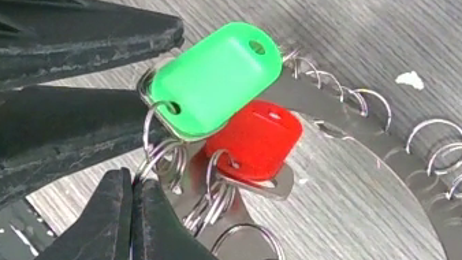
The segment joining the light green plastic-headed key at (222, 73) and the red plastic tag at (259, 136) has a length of thirty-three millimetres.
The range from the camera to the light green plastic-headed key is one hundred sixty-one millimetres.
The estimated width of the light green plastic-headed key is twenty-one millimetres.
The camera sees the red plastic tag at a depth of one hundred eighty-four millimetres.
